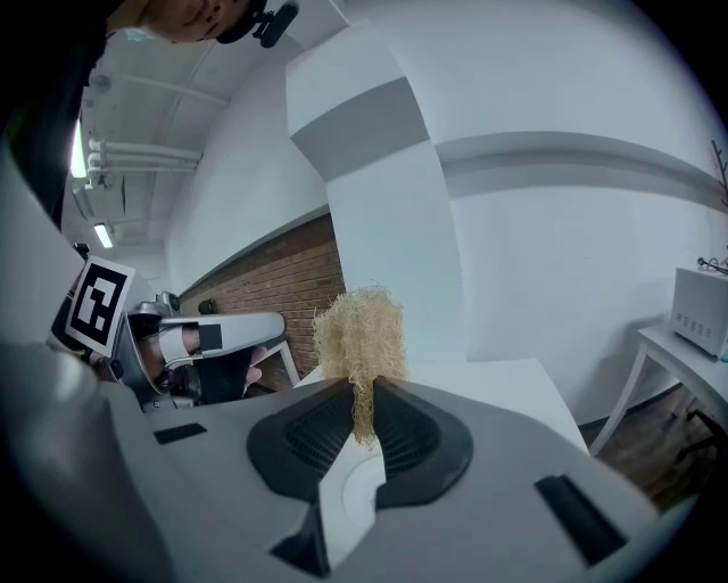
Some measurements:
Input: Has the spot at (283, 371) got more than 600 mm of space between it and the camera?
[a] Yes
[b] No
Output: a
Input: Which is nearer to us in this shot, the scrubber @ (361, 334) or the spot at (296, 346)?
[a] the scrubber @ (361, 334)
[b] the spot at (296, 346)
Output: a
Input: How far does the camera sit from the spot at (258, 213)?
[a] 1784 mm
[b] 812 mm
[c] 370 mm
Output: b
Input: How far is the spot at (287, 195) from where the picture was taken?
[a] 704 mm
[b] 388 mm
[c] 214 mm
Output: a
